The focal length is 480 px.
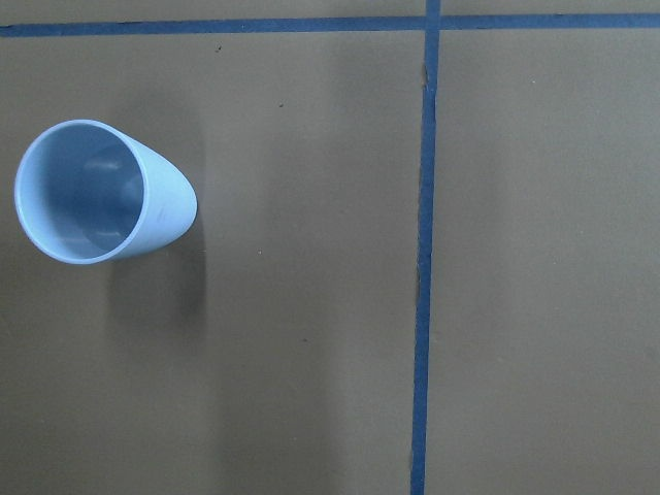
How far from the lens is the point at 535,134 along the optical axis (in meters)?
0.341

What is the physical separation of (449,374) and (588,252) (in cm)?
13.2

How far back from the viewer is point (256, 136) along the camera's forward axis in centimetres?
35.9

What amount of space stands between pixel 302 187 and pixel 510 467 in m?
0.255

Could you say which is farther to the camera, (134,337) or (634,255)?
(134,337)

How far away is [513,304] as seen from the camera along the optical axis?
34.4 cm

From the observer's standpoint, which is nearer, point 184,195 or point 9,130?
point 184,195

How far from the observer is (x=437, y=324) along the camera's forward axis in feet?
1.144

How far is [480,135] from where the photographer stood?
1.132 feet

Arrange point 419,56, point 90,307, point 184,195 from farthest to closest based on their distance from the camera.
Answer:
point 90,307, point 419,56, point 184,195

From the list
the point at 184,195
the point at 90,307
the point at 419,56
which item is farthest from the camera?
the point at 90,307

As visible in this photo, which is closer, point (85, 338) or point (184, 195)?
point (184, 195)

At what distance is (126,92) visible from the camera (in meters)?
0.367

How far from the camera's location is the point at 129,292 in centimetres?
36.8

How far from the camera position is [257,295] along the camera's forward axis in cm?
36.0

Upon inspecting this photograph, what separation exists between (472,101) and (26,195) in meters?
0.296

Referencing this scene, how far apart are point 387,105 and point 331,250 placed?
114 millimetres

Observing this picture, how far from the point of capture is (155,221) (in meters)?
0.278

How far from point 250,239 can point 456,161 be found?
0.163 m

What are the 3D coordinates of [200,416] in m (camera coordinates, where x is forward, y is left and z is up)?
(0.364, 0.100, -0.130)

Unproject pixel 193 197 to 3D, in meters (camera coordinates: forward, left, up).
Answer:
(0.353, 0.102, 0.036)

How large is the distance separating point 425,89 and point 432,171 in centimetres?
6.0

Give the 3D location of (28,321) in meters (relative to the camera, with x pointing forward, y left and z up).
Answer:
(0.375, 0.239, -0.059)
